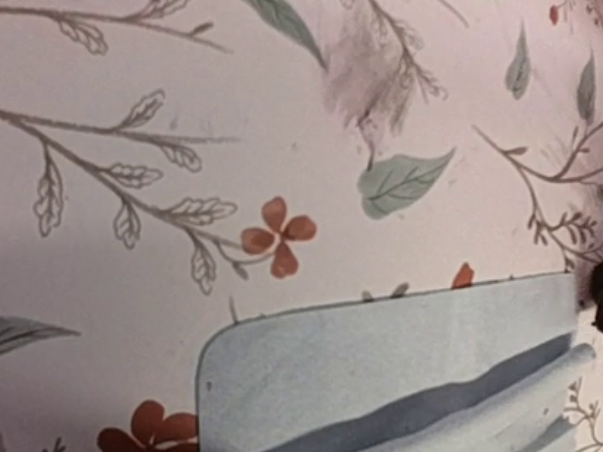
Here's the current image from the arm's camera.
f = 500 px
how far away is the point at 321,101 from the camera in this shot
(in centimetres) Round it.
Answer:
10 centimetres
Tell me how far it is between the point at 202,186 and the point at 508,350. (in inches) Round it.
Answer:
4 inches
